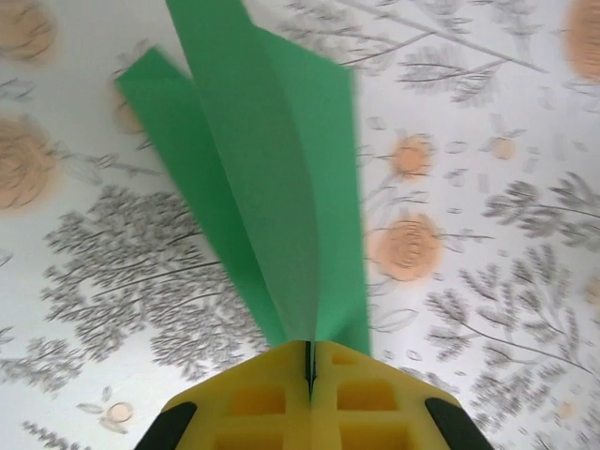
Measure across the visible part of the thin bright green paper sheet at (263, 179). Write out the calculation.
Actual span ≈ 6.8 cm
Edges: (197, 218), (353, 128)
Span in the image = √((353 − 197)² + (218 − 128)²) = 180 px
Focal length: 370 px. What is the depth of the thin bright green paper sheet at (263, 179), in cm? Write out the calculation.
Depth = focal length × actual span / span in the image = 370 × 6.8 / 180 = 14.0 cm
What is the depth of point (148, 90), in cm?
11.8
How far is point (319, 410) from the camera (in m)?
0.060
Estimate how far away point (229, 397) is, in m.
0.067
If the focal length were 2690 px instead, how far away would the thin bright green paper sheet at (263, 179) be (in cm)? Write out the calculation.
Depth = focal length × actual span / span in the image = 2690 × 6.8 / 180 = 101.6 cm
